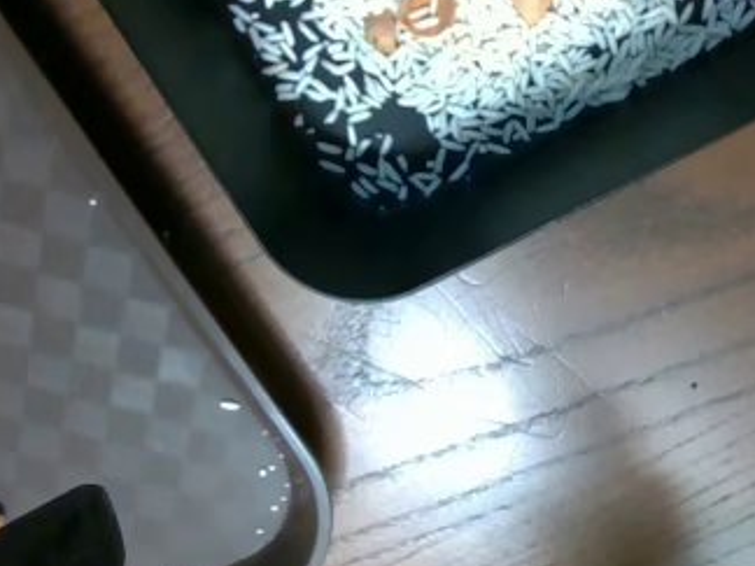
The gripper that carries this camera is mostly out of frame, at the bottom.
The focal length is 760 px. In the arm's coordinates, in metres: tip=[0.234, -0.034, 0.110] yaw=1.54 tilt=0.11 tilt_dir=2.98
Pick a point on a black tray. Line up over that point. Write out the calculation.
Black tray: at (364, 252)
Spot straight below the gripper: (464, 256)
Gap right in the picture ≈ -0.025 m
Gap up in the picture ≈ 0.007 m
Picture right, in the arm's axes = (cos(yaw), sin(yaw)) = (cos(1.54), sin(1.54)) = (0.031, 1.000)
Picture up, in the arm's axes = (-sin(yaw), cos(yaw)) = (-1.000, 0.031)
Move = gap right · picture right + gap up · picture up = -0.025 · (0.031, 1.000) + 0.007 · (-1.000, 0.031) = (-0.008, -0.025) m
Goal = tip + move = (0.234, -0.034) + (-0.008, -0.025) = (0.226, -0.059) m
Length of the move = √((-0.008)² + (-0.025)²) = 0.026 m
Lined up before moving (within 0.02 m)? 0.026 ≥ 0.02, so no
